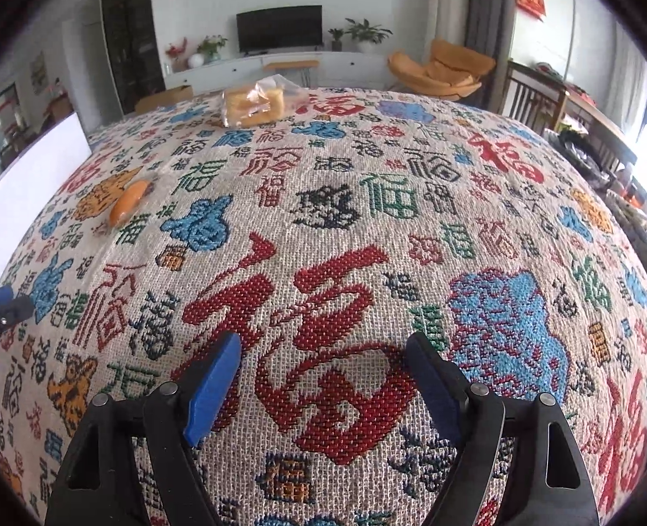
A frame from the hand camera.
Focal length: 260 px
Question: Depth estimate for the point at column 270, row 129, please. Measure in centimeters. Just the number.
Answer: 27.2

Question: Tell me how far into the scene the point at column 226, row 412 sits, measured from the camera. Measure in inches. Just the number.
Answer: 3.7

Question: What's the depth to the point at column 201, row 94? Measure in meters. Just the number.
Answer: 2.153

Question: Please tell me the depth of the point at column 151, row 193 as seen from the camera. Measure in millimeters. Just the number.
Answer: 201

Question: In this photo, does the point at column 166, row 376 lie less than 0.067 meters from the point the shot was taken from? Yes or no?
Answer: No

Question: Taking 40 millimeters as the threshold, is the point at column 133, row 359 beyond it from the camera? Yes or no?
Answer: Yes

